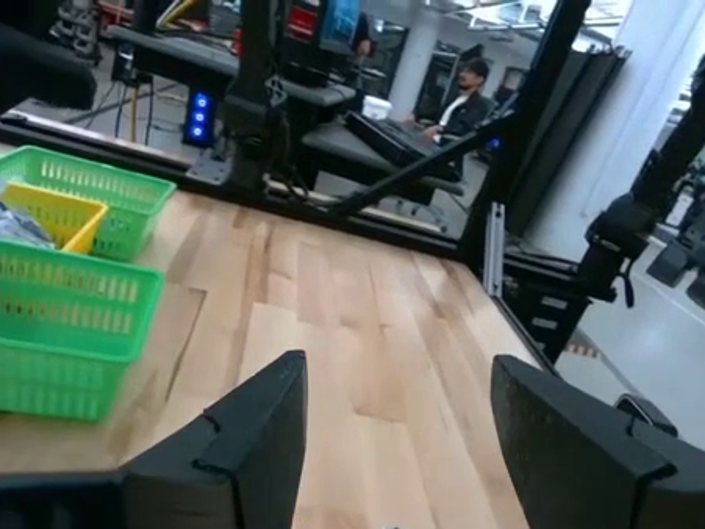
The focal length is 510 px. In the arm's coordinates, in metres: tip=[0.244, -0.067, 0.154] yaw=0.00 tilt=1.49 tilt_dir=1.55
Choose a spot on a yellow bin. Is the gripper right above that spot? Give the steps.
Yellow bin: pixel (67, 216)
Going straight down, the gripper lands: below the image
Offset right in the image ≈ -0.233 m
Offset up in the image ≈ 0.325 m
Image right, in the arm's axes = (cos(yaw), sin(yaw)) = (cos(0.00), sin(0.00)) = (1.000, 0.000)
Image up, in the arm's axes = (-sin(yaw), cos(yaw)) = (0.000, 1.000)
Move = offset right × image right + offset up × image up = -0.233 × (1.000, 0.000) + 0.325 × (0.000, 1.000) = (-0.233, 0.325) m
Goal = tip + move = (0.244, -0.067) + (-0.233, 0.325) = (0.011, 0.258) m
Length of the move = √((-0.233)² + 0.325²) = 0.400 m
Lined up (within 0.02 m)? 0.400 ≥ 0.02, so no
